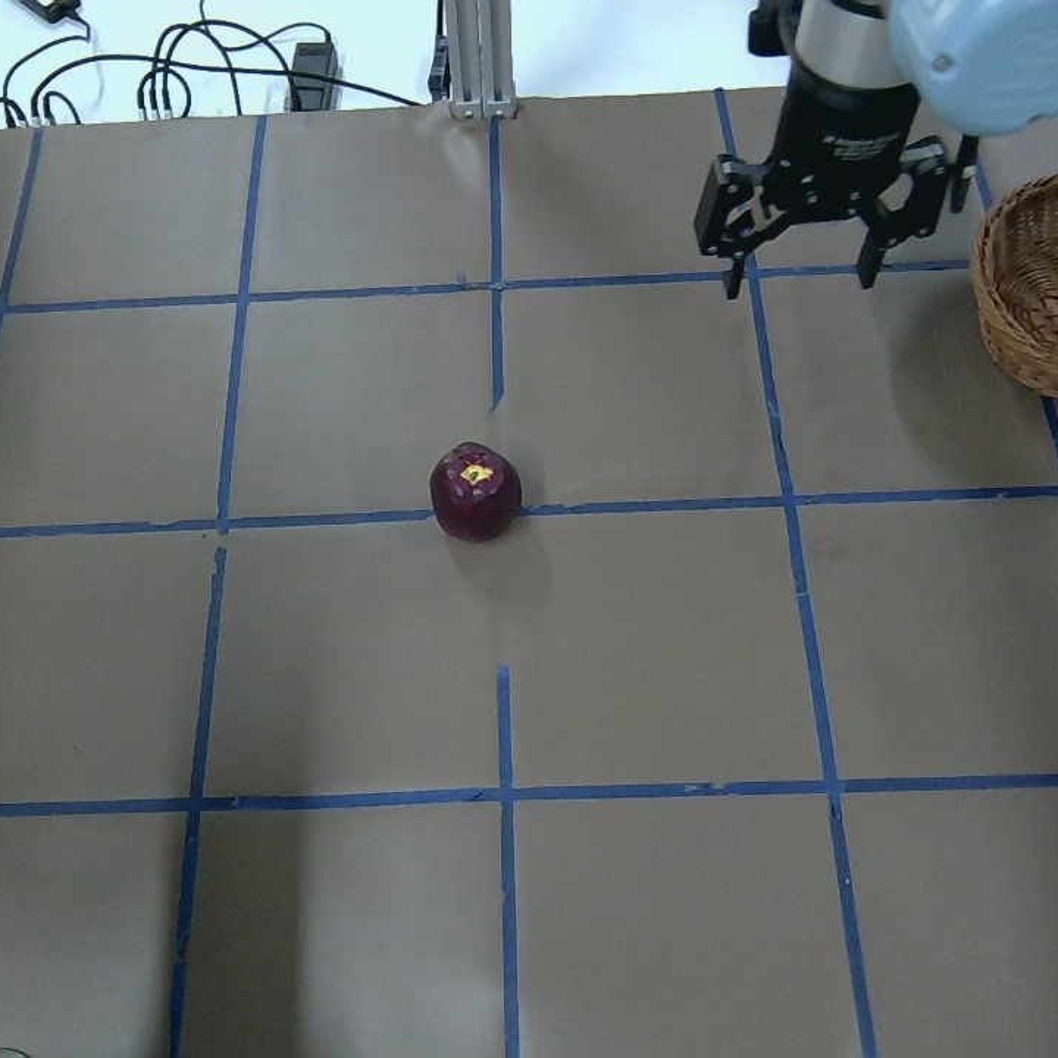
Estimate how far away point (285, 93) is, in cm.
119.5
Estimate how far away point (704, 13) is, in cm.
122.5
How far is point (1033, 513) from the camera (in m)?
0.860
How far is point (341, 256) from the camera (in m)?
1.001
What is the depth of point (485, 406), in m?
0.928
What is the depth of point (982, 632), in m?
0.820
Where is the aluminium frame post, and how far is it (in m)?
(479, 33), 0.973 m
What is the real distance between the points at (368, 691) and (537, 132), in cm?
60.0
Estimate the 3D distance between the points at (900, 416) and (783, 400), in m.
0.101
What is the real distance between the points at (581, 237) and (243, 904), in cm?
67.0
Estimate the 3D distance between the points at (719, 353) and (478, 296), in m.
0.233
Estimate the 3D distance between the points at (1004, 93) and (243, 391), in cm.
69.1
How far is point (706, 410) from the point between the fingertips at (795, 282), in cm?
21.9
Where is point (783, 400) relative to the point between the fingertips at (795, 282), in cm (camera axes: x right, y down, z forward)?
5.4, 5.5, 20.8
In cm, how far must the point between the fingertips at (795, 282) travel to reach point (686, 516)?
23.5
